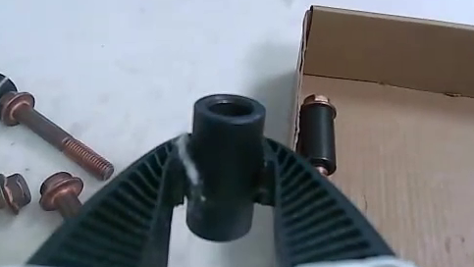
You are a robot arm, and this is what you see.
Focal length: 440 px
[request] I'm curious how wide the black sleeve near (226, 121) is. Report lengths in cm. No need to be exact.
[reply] 2 centimeters
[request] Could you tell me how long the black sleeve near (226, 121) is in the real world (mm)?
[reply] 41 millimeters
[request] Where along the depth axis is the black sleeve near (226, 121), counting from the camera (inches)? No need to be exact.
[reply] 4 inches
